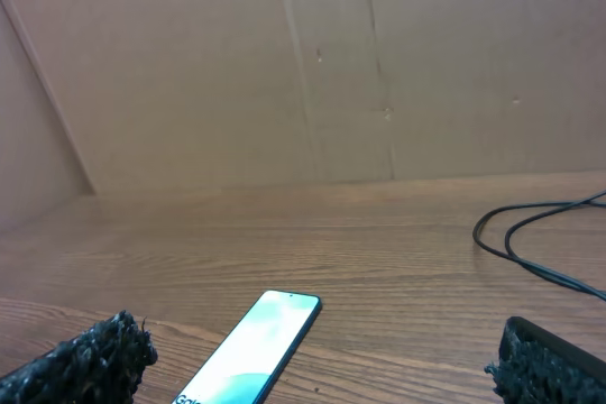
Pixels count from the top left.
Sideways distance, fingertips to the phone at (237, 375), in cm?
Something like 7.8 cm to the left.
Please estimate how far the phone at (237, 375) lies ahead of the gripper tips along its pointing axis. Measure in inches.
Around 6.0 in to go.
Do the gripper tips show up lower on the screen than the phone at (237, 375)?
No.
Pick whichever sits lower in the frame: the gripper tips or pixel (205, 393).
In the frame, pixel (205, 393) appears lower than the gripper tips.
